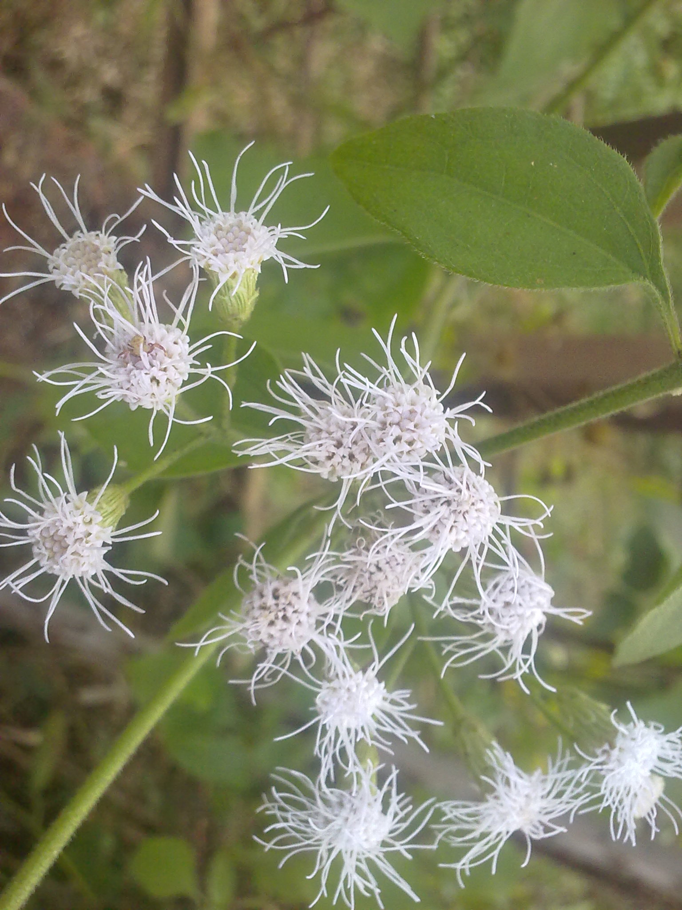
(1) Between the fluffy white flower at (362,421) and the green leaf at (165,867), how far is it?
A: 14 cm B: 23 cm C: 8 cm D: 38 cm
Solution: C
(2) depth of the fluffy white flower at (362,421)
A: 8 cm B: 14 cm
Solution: A
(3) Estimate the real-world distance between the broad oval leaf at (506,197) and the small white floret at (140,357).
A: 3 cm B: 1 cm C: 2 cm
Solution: A
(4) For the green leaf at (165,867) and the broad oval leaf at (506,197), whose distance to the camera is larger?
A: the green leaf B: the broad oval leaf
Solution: A
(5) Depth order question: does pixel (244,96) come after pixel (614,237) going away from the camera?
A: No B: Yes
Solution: B
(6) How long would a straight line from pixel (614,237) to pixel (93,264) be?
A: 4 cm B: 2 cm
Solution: A
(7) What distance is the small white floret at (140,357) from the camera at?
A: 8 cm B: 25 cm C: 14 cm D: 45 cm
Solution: A
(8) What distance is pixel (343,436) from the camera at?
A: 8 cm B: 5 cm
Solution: A
